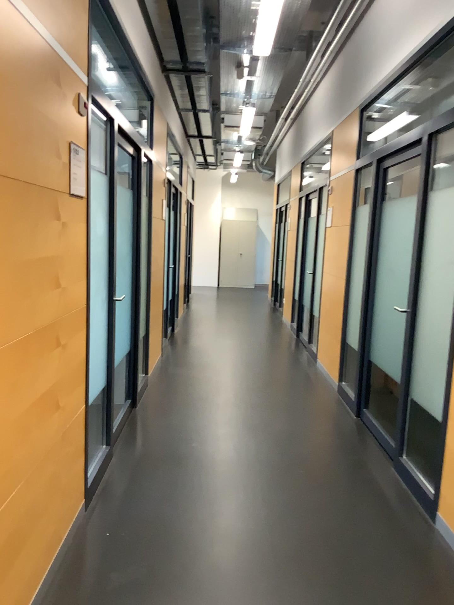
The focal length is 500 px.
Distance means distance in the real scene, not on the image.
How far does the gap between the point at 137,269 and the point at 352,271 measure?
6.16ft

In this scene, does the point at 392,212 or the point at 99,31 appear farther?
the point at 392,212

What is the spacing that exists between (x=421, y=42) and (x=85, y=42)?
201 cm

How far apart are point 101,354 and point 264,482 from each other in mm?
1206

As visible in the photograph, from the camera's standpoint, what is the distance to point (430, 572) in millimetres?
2219

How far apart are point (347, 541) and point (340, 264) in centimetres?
282

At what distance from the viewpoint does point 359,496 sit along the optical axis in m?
2.82

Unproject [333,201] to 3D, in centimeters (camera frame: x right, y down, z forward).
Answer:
(105, -99, 498)

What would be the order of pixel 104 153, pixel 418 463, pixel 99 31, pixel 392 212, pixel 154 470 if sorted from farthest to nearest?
pixel 392 212 → pixel 418 463 → pixel 154 470 → pixel 104 153 → pixel 99 31

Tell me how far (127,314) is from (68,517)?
1822mm

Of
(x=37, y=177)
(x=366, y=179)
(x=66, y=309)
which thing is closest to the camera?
(x=37, y=177)

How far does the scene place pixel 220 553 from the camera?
7.41 ft

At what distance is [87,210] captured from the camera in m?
2.41

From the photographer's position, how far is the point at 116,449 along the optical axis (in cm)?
329

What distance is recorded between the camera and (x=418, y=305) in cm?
296

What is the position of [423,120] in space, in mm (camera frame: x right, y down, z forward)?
(1153, -1064, 2963)

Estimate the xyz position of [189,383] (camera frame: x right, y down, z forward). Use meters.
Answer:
(-0.37, 0.78, 4.75)

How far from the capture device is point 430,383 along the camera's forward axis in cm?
281

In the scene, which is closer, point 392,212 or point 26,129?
point 26,129

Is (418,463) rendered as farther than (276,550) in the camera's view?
Yes

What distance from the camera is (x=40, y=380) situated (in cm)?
184

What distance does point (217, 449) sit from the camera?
3.35 metres

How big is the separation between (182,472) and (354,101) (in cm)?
348
